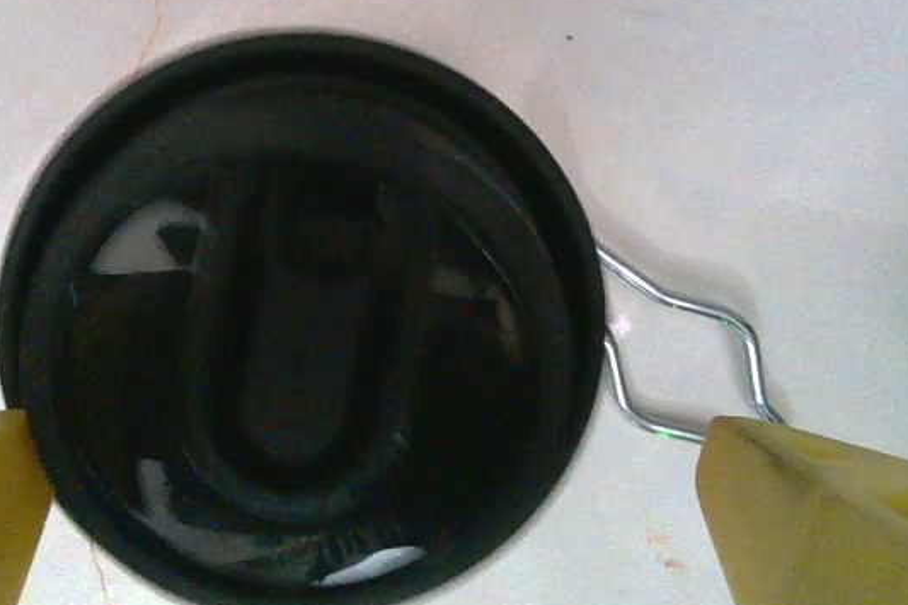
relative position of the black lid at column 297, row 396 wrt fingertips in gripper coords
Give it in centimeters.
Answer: 1.2 cm left / 0.6 cm up / 0.3 cm forward.
